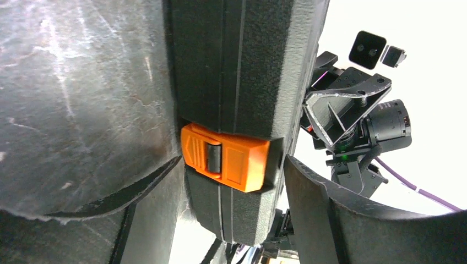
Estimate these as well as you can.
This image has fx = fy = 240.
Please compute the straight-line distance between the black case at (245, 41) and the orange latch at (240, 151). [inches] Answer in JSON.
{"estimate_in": 2.1}

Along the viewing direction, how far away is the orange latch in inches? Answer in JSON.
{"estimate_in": 4.9}

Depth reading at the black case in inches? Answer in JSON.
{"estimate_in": 3.9}

